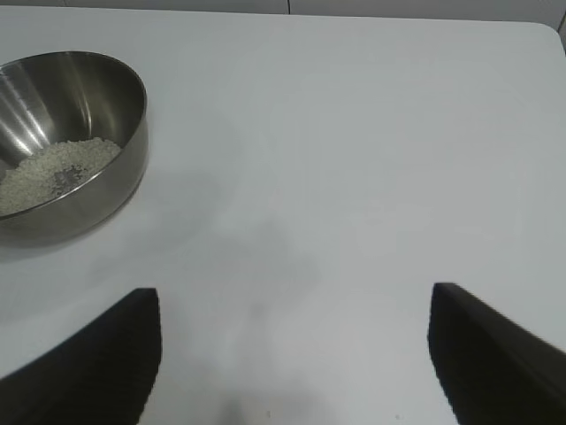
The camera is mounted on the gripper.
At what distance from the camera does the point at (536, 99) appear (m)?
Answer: 0.531
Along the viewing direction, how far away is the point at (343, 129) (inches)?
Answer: 20.0
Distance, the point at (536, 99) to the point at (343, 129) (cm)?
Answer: 23.0
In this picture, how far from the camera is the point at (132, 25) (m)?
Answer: 0.684
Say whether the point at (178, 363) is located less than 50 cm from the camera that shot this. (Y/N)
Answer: Y
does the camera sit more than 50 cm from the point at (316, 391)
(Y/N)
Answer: N
